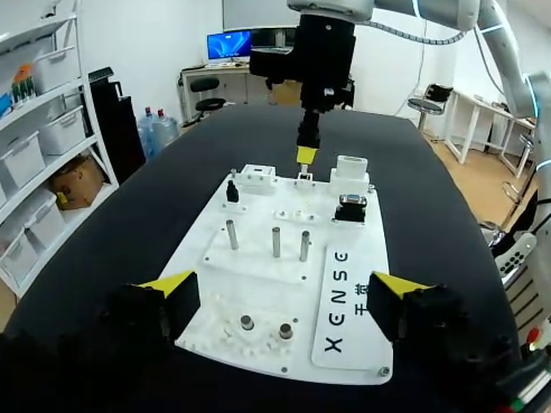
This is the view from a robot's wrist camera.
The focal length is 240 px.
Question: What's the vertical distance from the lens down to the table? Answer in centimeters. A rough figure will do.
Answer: 21 cm.

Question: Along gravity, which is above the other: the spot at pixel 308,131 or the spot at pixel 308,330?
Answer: The spot at pixel 308,131.

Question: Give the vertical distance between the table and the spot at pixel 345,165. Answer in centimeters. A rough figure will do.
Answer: 5 cm.

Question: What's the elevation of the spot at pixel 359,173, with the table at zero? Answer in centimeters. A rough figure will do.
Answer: 4 cm.

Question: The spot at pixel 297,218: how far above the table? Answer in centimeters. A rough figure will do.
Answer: 0 cm.

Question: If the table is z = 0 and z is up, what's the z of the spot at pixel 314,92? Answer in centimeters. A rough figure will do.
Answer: 17 cm.

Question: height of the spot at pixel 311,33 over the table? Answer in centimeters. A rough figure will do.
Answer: 23 cm.

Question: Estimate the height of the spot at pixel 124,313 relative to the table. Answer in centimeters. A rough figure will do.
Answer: 15 cm.

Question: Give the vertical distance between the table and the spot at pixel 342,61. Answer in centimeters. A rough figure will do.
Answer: 20 cm.

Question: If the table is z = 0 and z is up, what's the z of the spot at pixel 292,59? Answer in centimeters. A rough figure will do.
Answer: 20 cm.

